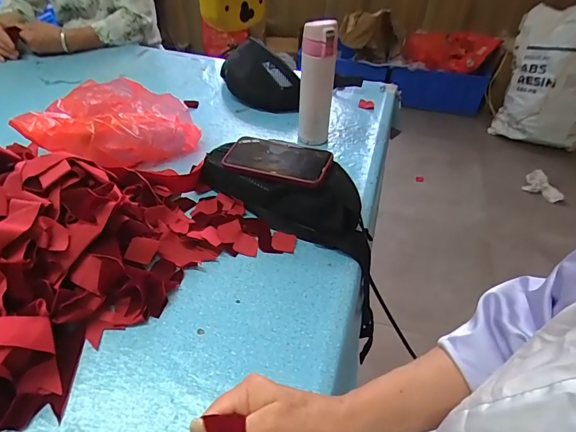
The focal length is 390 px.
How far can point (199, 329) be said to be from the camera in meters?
0.475

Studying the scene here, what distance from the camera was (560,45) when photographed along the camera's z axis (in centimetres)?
180.6

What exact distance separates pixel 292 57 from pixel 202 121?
1794 millimetres

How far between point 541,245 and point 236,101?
4.558 ft

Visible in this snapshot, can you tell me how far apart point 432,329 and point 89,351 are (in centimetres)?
127.9

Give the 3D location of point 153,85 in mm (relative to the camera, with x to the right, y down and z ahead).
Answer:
(-329, -318, 961)

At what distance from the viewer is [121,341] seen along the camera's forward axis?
46.1cm

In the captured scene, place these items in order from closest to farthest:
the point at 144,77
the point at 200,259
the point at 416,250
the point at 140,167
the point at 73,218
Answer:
1. the point at 73,218
2. the point at 200,259
3. the point at 140,167
4. the point at 144,77
5. the point at 416,250

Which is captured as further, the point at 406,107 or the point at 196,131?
the point at 406,107

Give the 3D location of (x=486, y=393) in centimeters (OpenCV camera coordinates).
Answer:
(13.7, 12.2, 27.1)

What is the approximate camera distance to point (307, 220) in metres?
0.592

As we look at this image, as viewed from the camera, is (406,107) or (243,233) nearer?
(243,233)

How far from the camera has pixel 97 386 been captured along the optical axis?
41.6 cm

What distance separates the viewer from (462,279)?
1.460m

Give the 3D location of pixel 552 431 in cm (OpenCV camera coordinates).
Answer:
(15.3, 12.4, 22.7)

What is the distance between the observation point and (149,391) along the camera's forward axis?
41.7 cm

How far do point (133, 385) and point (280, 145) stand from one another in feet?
1.274

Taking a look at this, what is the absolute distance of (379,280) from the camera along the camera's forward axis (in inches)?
55.47

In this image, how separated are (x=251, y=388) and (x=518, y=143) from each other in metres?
2.164

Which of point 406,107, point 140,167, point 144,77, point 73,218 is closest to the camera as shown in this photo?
point 73,218

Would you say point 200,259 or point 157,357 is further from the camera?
point 200,259

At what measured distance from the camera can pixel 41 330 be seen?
415mm

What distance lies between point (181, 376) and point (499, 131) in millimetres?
2176
